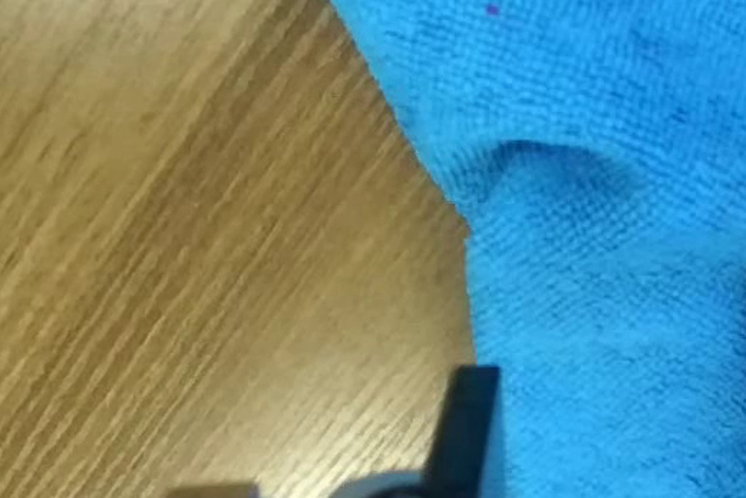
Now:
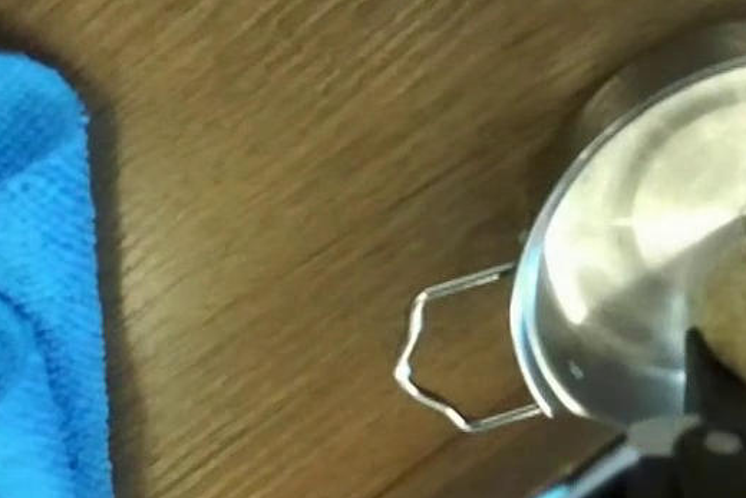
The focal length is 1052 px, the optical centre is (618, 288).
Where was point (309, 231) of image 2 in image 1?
out of view
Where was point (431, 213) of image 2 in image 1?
out of view
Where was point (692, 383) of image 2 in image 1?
moved
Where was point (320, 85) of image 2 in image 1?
out of view
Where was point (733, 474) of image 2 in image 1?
on the gripper
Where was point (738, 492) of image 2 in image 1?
on the gripper
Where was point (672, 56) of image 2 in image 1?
out of view
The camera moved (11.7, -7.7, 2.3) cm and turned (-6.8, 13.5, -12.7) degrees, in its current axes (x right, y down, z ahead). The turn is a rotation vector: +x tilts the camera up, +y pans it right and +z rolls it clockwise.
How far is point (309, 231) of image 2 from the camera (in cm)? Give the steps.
Match in image 1: out of view, so can't triangulate
Depth by eye ≈ 20.3 cm
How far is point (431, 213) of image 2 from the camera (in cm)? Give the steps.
Match in image 1: out of view, so can't triangulate
Depth by eye ≈ 20.4 cm
